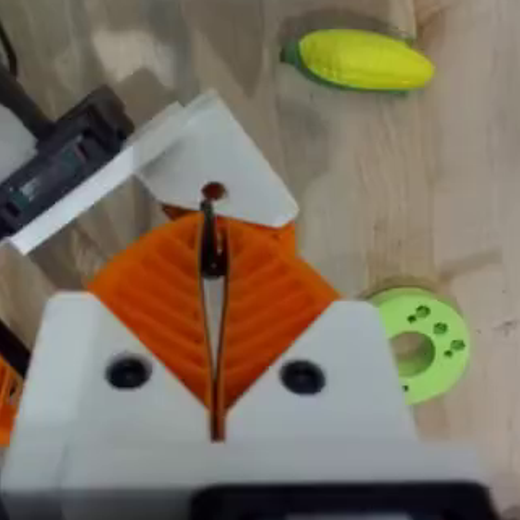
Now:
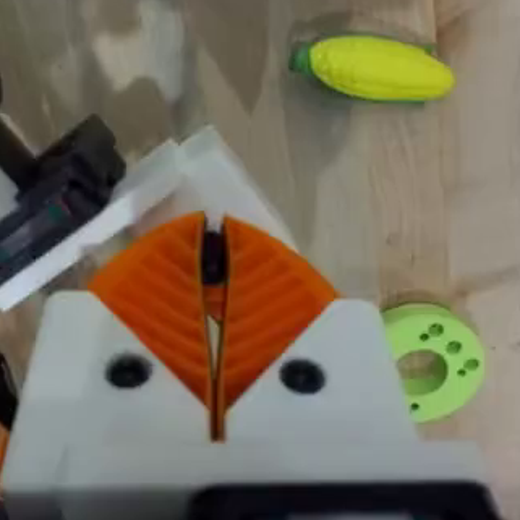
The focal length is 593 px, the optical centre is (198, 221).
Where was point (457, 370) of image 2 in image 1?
[444, 351]
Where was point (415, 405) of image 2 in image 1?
[406, 389]
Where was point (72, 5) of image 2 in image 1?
[76, 2]
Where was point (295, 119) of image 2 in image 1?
[286, 109]
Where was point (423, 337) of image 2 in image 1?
[411, 319]
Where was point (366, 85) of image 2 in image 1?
[352, 74]
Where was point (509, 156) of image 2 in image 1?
[487, 144]
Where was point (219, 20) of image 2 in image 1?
[214, 16]
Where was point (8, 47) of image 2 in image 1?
[16, 42]
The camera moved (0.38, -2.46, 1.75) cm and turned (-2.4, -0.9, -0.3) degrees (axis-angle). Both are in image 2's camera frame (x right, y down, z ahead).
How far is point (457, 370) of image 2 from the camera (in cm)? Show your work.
Same point in image 1: (444, 351)
Lens distortion: small
Corrected for the turn = (444, 351) rotated by (2.4, 0.9, 0.3) degrees = (452, 327)
Disparity in y = 327 - 370 = -43 px
Pixels from centre = 327 - 221 = 106 px
Depth = (focal length × move down - pixels from centre × move ahead) / disparity = (593 × (-2.46) - 106 × 1.75) / (-43) = (-1458.78 - 185.5) / (-43) = -1644.28 / (-43) = 38.2 cm
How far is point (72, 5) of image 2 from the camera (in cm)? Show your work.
Same point in image 1: (76, 2)
Lens distortion: small
Corrected for the turn = (76, 2) rotated by (2.4, 0.9, 0.3) degrees = (85, -27)
Disparity in y = -27 - 5 = -32 px
Pixels from centre = -27 - 221 = -248 px
Depth = (focal length × move down - pixels from centre × move ahead) / disparity = (593 × (-2.46) - (-248) × 1.75) / (-32) = (-1458.78 - (-434)) / (-32) = -1024.78 / (-32) = 32.0 cm
